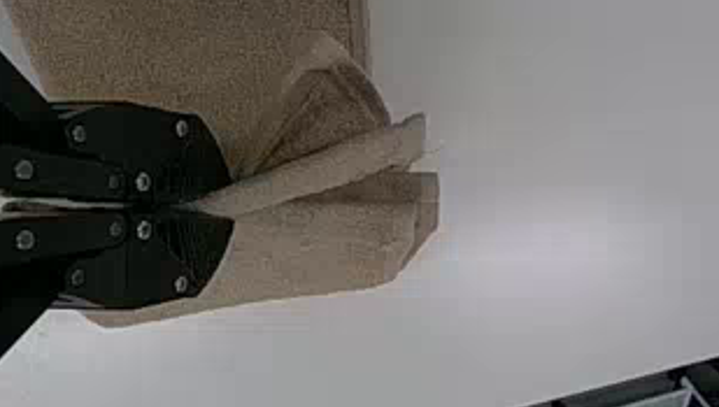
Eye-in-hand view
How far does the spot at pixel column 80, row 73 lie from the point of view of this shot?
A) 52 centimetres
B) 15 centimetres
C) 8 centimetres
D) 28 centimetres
D)
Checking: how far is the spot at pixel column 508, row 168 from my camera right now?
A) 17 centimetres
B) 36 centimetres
B)
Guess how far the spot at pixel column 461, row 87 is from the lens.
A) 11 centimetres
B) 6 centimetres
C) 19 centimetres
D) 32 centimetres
D)
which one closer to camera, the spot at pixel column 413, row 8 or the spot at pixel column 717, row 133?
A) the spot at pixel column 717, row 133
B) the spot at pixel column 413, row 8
B)
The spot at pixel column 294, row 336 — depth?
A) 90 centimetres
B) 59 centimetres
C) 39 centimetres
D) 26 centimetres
C)
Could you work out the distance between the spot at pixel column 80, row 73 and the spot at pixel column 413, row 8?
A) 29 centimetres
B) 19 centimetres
B)
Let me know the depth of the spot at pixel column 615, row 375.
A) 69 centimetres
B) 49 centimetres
B)
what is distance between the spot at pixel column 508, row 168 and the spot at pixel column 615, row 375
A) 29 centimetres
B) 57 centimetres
A)
